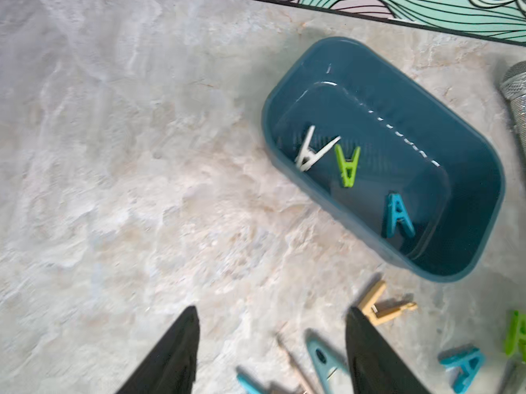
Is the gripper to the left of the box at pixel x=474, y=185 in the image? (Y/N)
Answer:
Y
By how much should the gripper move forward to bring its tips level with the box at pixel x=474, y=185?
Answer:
7.6 inches
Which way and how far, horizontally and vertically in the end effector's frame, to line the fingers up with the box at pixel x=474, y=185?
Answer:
right: 8.9 inches, then down: 2.7 inches
